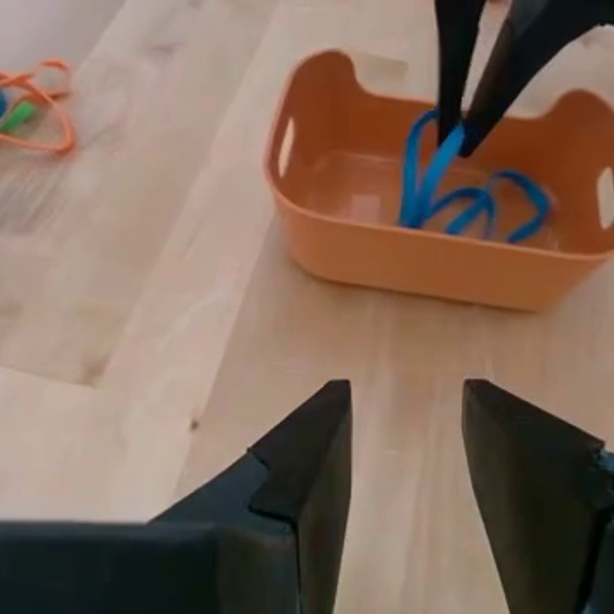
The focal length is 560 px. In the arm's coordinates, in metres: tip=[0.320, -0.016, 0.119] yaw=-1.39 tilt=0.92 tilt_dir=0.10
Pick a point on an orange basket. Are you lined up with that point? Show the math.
Orange basket: pixel (341, 127)
Spot straight below the gripper: (348, 539)
Gap right in the picture ~ -0.008 m
Gap up in the picture ~ 0.194 m
Picture right, in the arm's axes = (cos(yaw), sin(yaw)) = (cos(-1.39), sin(-1.39)) = (0.180, -0.984)
Picture up, in the arm's axes = (-sin(yaw), cos(yaw)) = (0.984, 0.180)
Move = gap right * picture right + gap up * picture up = -0.008 * (0.180, -0.984) + 0.194 * (0.984, 0.180) = (0.189, 0.043) m
Target = tip + move = (0.320, -0.016) + (0.189, 0.043) = (0.509, 0.027) m
Distance to move = sqrt(0.189**2 + 0.043**2) = 0.194 m
Lined up (within 0.02 m)? 0.194 >= 0.02, so no
